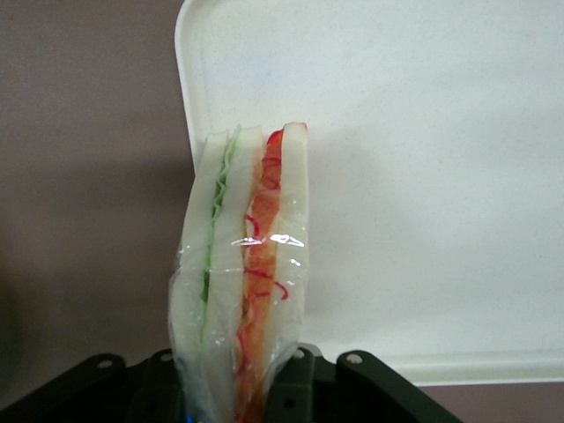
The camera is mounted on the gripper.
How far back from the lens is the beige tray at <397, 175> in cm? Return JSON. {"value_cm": 21.2}
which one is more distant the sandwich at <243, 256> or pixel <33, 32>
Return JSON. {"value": "pixel <33, 32>"}
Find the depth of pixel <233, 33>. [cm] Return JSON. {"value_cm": 19.2}
